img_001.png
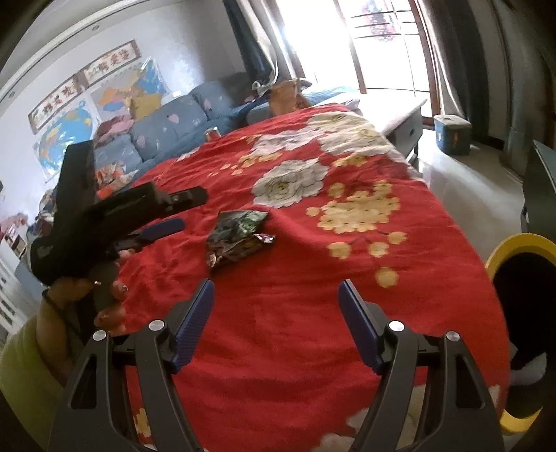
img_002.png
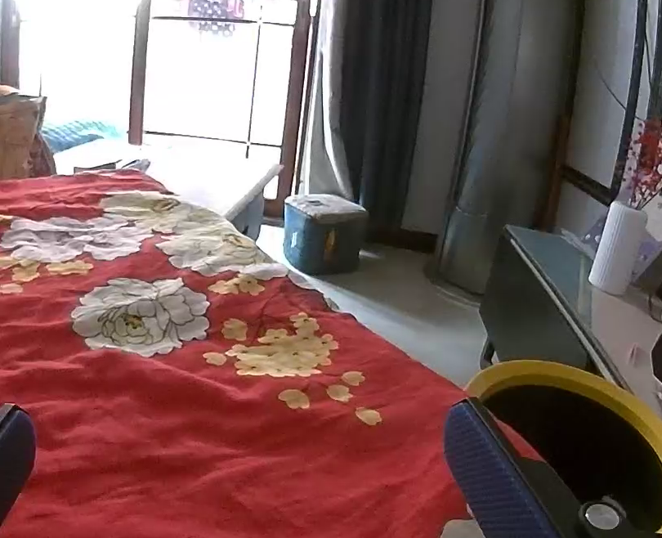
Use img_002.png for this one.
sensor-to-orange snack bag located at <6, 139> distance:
0.86 m.
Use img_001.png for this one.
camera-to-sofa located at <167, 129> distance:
2.06 m.
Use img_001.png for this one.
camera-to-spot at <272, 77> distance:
2.03 m.
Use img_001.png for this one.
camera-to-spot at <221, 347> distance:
0.14 m.
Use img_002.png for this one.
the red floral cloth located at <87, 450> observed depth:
0.23 m.
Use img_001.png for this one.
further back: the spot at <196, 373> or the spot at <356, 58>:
The spot at <356, 58>.
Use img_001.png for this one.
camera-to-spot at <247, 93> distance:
2.45 m.
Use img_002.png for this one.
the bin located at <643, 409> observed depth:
0.47 m.
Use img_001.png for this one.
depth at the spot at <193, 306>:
0.09 m.
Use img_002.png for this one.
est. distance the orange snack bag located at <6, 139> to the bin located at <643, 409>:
1.17 m.
